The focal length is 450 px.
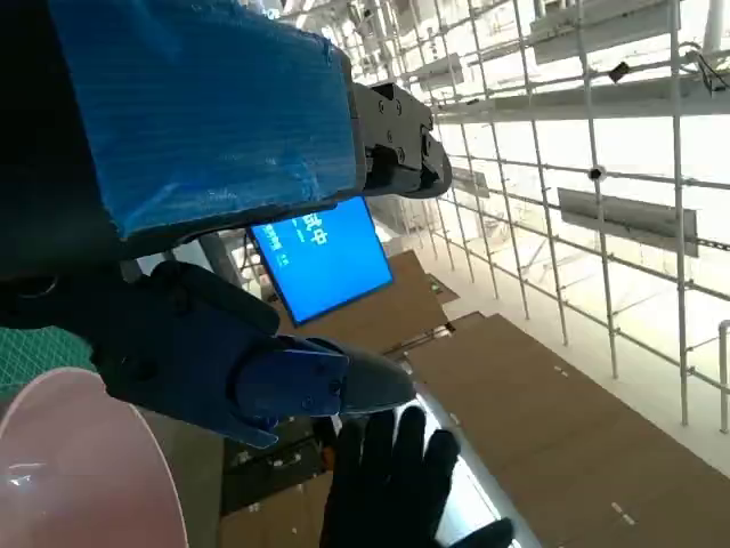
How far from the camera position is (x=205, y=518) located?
2.129 m

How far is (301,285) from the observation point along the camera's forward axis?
1.302 metres

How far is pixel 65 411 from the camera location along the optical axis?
284 mm

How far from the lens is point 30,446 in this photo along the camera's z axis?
0.271 metres

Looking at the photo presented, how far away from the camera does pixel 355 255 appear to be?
1325mm

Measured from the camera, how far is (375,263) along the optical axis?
4.427 ft
